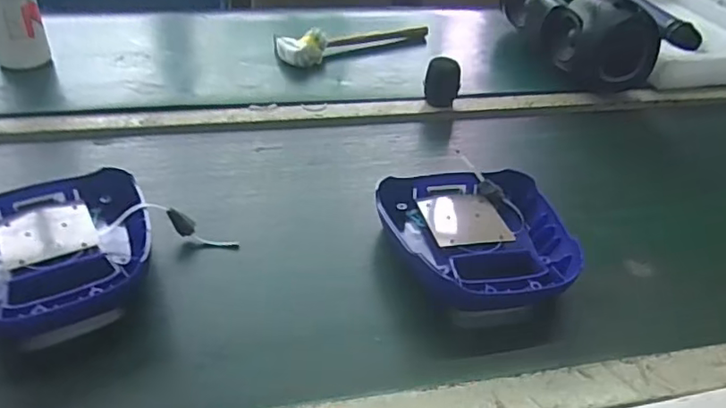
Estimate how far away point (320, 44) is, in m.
0.901
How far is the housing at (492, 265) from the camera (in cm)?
54.0
